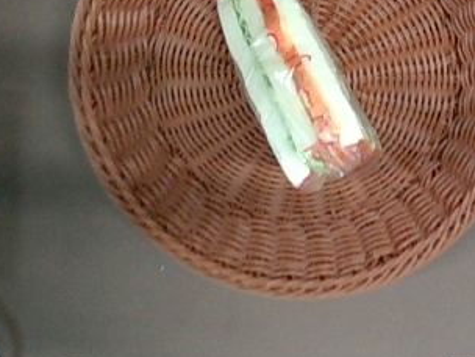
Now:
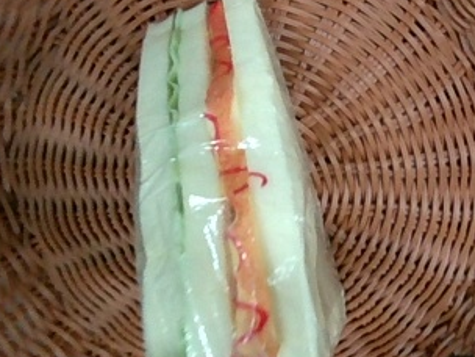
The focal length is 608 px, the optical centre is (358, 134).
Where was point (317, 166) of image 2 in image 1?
[339, 56]
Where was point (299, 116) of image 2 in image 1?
[320, 28]
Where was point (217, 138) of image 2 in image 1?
[278, 43]
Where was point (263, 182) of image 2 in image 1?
[309, 59]
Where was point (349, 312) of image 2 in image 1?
[383, 144]
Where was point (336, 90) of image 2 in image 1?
[337, 6]
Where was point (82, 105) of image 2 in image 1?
[188, 59]
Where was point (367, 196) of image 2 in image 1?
[374, 67]
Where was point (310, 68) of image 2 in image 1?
out of view
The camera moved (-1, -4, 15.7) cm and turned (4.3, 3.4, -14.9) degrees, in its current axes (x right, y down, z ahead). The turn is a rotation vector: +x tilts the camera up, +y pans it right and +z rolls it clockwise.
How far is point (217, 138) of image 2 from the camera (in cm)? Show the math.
In image 1: (278, 43)
Lens distortion: small
With the camera's turn undone = (278, 43) rotated by (-4.3, -3.4, 14.9) degrees = (263, 66)
Parallax in y = 66 - 138 = -72 px
Pixels from centre = 66 - 134 = -68 px
Depth = (focal length × move down - pixels from centre × move ahead) / parallax = (608 × (-4) - (-68) × 15.7) / (-72) = (-2432 - (-1067.6)) / (-72) = -1364.4 / (-72) = 19.0 cm
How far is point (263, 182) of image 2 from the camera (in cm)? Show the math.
In image 1: (309, 59)
Lens distortion: small
With the camera's turn undone = (309, 59) rotated by (-4.3, -3.4, 14.9) degrees = (288, 89)
Parallax in y = 89 - 182 = -93 px
Pixels from centre = 89 - 134 = -45 px
Depth = (focal length × move down - pixels from centre × move ahead) / parallax = (608 × (-4) - (-45) × 15.7) / (-93) = (-2432 - (-706.5)) / (-93) = -1725.5 / (-93) = 18.6 cm
